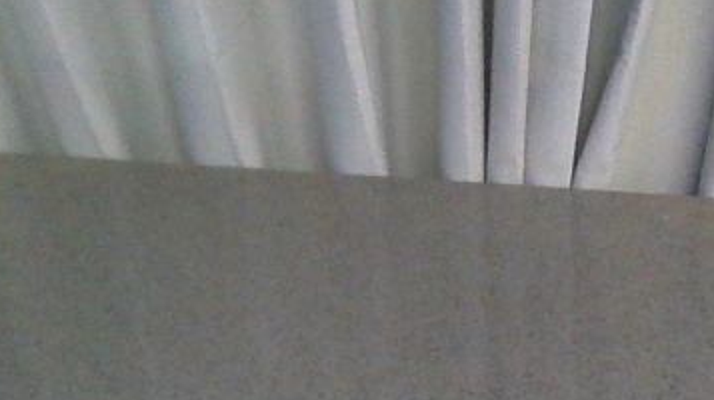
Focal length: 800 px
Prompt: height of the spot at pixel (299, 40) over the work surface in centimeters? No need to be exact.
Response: 12 cm

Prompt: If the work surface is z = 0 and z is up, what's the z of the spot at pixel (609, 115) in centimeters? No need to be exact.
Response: 7 cm

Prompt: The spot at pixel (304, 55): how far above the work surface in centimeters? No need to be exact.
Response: 10 cm

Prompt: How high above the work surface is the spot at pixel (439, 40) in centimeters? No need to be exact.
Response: 12 cm

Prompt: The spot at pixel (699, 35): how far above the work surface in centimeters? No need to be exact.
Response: 13 cm

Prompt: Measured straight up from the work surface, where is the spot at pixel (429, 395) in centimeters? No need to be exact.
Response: 0 cm

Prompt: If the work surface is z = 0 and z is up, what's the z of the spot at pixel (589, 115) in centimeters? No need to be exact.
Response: 7 cm

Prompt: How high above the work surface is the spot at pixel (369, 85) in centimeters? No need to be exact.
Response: 8 cm

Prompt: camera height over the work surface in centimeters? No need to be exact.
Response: 31 cm

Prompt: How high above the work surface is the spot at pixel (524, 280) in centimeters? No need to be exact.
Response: 0 cm

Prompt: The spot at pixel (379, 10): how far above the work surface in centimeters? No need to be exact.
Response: 14 cm

